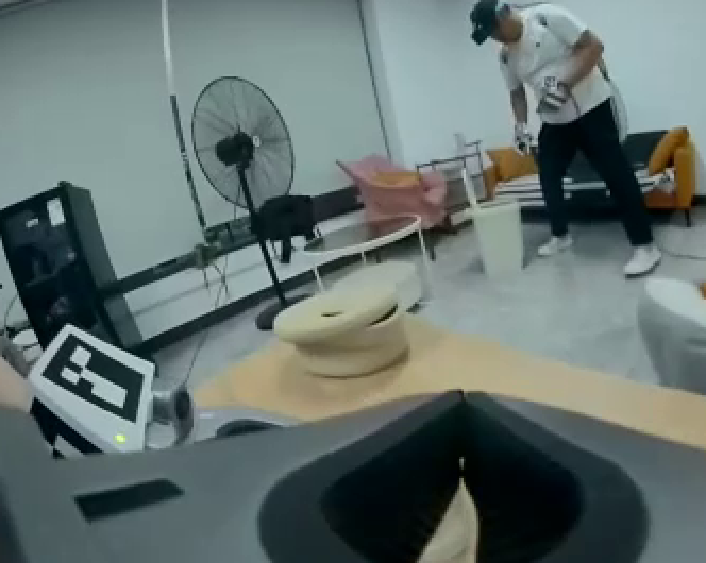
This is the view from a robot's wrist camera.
Estimate the distance from the camera to the spot at (490, 94). Round it.
2.7 metres
What is the distance between the camera and the spot at (320, 41)? Round it.
2.5 metres
In this picture, how far from the camera is the spot at (613, 185)? Round it.
1.2 metres
